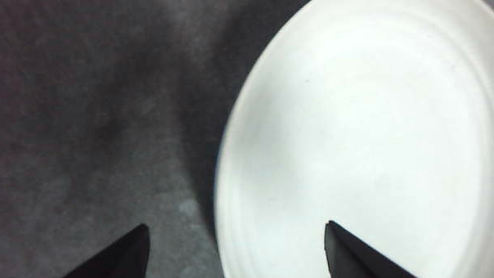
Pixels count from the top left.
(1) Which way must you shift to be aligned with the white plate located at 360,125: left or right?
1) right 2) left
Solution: 1
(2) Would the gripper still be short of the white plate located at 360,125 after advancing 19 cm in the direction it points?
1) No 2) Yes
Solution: 1
